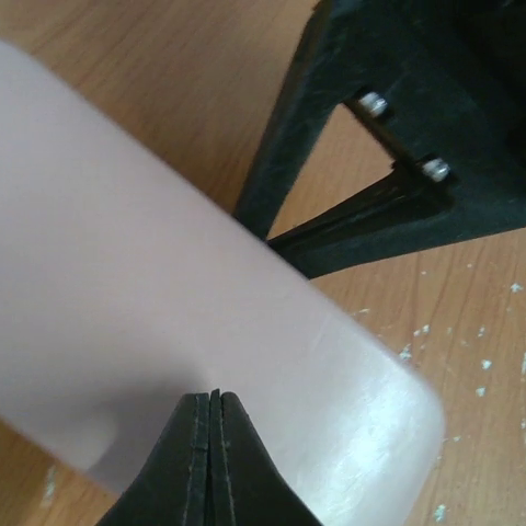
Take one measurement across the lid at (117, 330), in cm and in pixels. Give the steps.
Physical size: about 6.8 cm
Endpoints: (32, 438), (216, 207)
Size in the image = sqrt((216 - 32)^2 + (438 - 207)^2) = 295 px
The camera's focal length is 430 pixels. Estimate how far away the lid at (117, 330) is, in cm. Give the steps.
Distance from the camera = focal length * physical size / size in the image = 430 * 6.8 / 295 = 9.9 cm
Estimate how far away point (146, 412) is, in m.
0.095
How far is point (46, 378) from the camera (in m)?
0.091
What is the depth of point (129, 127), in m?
0.150
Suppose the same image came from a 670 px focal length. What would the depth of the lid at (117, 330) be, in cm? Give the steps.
Distance from the camera = focal length * physical size / size in the image = 670 * 6.8 / 295 = 15.4 cm
